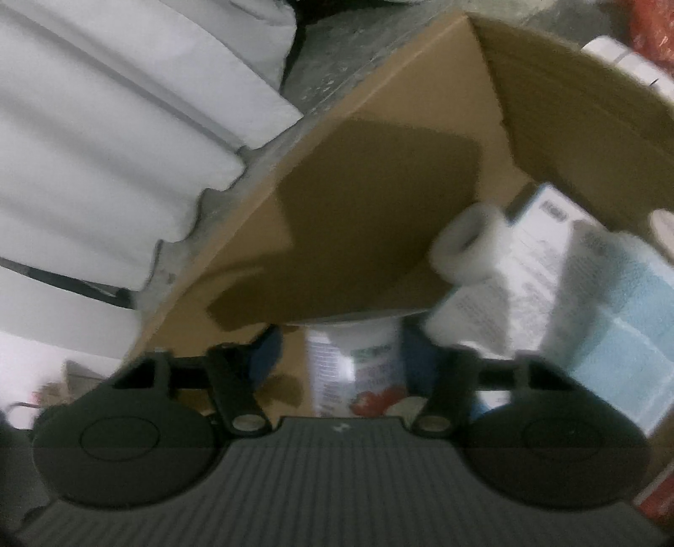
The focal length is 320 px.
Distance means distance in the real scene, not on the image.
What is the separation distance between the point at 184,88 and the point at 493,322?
922mm

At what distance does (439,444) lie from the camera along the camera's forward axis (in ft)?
0.18

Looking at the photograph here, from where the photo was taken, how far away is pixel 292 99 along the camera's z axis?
1.01 meters

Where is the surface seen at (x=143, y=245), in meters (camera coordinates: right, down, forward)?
(-0.756, -0.080, 1.038)

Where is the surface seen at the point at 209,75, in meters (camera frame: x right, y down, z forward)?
(-0.366, -0.531, 0.706)

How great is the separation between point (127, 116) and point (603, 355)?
1009mm

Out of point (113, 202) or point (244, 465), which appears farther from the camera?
point (113, 202)

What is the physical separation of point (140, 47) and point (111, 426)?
0.92 metres

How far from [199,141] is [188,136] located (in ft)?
0.13

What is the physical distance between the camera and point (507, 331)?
14.0 centimetres

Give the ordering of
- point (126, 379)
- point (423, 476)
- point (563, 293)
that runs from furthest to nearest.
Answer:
point (563, 293), point (126, 379), point (423, 476)

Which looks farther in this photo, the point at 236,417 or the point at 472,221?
the point at 472,221

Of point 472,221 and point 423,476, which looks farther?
point 472,221

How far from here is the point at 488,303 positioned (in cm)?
14.9

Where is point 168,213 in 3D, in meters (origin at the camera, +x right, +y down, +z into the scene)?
(-0.609, -0.185, 0.987)

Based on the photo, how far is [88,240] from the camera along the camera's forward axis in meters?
0.89

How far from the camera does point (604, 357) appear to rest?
0.09 meters

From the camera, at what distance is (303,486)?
0.05 m

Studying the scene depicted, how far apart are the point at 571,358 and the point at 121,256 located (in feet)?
4.39

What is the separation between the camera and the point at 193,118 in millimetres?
797

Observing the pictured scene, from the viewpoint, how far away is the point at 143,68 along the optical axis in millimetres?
593

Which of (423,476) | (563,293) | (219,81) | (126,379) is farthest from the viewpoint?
(219,81)

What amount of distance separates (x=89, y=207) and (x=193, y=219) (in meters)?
0.40
